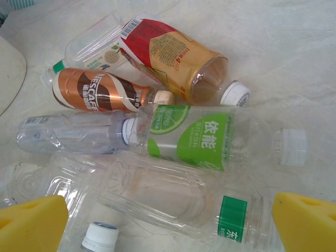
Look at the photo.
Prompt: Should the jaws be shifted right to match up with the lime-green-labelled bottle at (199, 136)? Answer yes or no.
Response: Yes.

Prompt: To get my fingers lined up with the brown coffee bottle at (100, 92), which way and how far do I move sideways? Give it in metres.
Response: 0.083 to the left

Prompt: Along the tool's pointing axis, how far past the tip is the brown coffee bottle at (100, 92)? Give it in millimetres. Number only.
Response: 181

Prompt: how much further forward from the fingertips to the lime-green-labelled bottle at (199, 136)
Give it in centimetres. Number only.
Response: 9.3

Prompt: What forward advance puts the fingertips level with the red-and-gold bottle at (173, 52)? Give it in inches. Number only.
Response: 6.7

